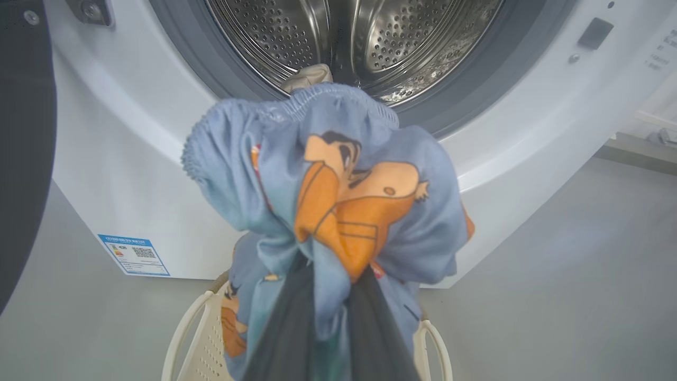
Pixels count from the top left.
Q: i need the depth for the surface at (505,230)
Report lengths in inches.
A: Roughly 14.5 inches.
Q: What's the depth to the surface at (397,56)? Report lengths in inches.
A: It's roughly 20.7 inches from the lens.
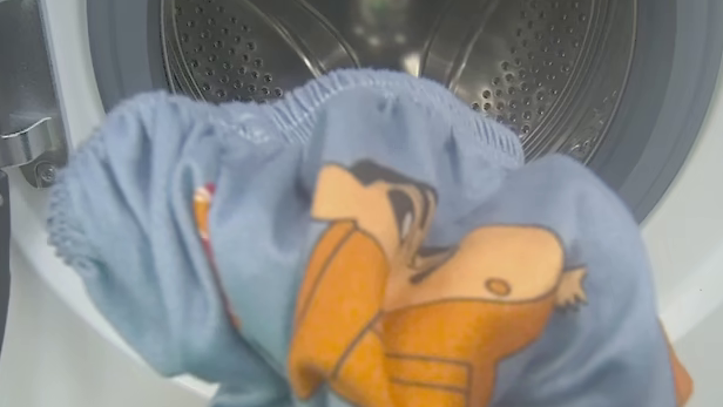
Q: i need the depth for the surface at (196,330)
Report lengths in inches.
A: Roughly 2.9 inches.
Q: What's the depth to the surface at (163,306)? Report lengths in inches.
A: It's roughly 2.9 inches from the lens.
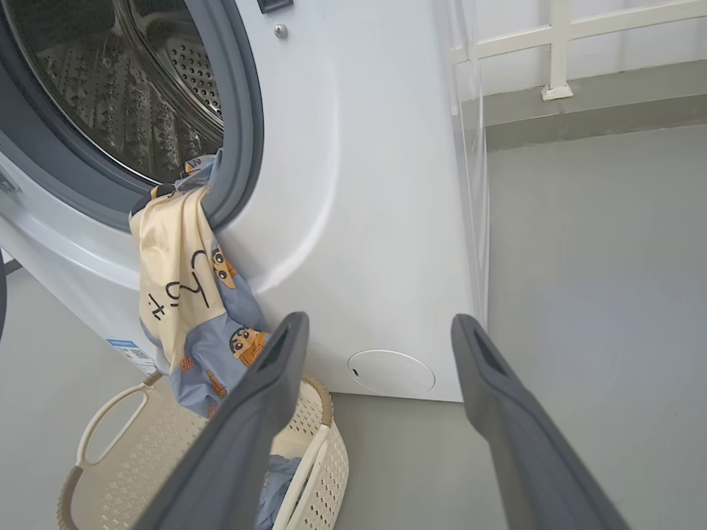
Q: i need the depth for the surface at (239,36)
Report lengths in inches.
A: Roughly 9.0 inches.
Q: What's the depth to the surface at (276,207)? Report lengths in inches.
A: It's roughly 12.4 inches from the lens.
